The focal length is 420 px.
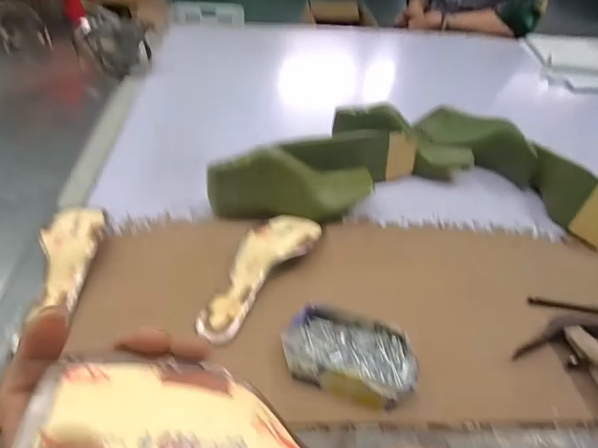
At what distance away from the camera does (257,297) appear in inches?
19.04

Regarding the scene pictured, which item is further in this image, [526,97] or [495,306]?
[526,97]

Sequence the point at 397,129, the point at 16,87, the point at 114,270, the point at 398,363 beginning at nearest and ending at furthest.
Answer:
the point at 398,363, the point at 114,270, the point at 397,129, the point at 16,87

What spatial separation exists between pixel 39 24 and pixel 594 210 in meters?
1.196

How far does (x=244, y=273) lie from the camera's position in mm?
489

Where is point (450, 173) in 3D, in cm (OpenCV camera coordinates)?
(23.7, -7.9, 67.6)

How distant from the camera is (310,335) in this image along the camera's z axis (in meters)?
0.450

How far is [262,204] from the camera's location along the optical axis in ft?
1.861

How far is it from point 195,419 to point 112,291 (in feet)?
1.129

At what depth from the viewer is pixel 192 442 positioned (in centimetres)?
16.6

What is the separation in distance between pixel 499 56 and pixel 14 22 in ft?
4.350

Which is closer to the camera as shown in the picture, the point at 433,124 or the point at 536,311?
the point at 536,311

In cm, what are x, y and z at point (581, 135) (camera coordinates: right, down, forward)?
(71.0, -22.3, 110.3)

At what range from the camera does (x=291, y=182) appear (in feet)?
1.832

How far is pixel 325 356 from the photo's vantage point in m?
0.430

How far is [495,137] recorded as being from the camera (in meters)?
0.696

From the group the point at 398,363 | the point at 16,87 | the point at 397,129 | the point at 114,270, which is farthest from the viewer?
the point at 16,87

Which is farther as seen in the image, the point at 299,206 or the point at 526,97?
the point at 526,97

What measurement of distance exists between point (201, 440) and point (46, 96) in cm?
147.9

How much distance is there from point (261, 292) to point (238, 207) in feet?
0.442

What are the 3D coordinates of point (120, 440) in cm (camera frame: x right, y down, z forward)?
(-7.0, 8.4, 15.9)

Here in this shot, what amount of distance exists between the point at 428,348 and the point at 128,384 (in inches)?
14.14

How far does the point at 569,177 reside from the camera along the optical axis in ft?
2.035
